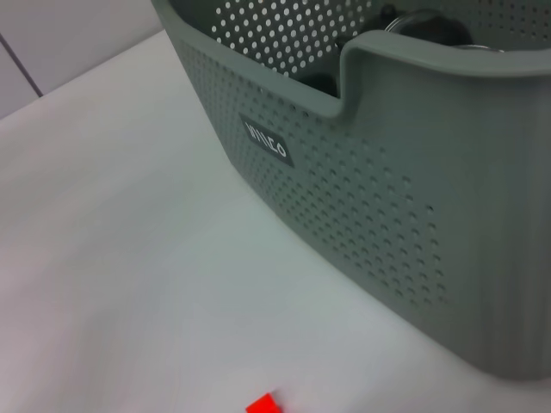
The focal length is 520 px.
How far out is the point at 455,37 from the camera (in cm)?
45.1

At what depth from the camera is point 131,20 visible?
75.8 cm

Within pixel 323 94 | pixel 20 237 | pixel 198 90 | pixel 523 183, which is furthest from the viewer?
pixel 20 237

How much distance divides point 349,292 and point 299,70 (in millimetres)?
252

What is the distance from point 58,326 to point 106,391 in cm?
8.4

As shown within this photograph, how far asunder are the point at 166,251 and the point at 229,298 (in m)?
0.08

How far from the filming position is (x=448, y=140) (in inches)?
6.68

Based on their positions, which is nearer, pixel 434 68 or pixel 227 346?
pixel 434 68

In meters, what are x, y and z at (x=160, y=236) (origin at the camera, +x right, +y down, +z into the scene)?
(-0.102, 0.023, 0.440)

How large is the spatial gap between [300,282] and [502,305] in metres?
0.16

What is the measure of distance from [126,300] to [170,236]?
0.07 m

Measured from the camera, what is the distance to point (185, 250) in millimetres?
418

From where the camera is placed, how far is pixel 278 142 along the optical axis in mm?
293

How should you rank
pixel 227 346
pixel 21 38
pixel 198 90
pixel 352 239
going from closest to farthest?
pixel 352 239 < pixel 227 346 < pixel 198 90 < pixel 21 38

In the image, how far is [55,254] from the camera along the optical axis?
467 millimetres

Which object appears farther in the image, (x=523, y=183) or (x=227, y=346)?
(x=227, y=346)

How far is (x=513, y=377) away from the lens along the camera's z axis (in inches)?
10.07

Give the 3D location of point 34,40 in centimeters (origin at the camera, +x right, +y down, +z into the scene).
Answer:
(-33.2, -22.6, 70.9)

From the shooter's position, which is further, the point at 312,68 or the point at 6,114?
the point at 6,114

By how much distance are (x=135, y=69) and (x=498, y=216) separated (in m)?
0.62

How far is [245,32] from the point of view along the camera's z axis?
0.46 m

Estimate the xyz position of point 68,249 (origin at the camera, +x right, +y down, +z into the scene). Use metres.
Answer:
(-0.189, 0.036, 0.467)

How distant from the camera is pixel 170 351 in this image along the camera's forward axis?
351 mm
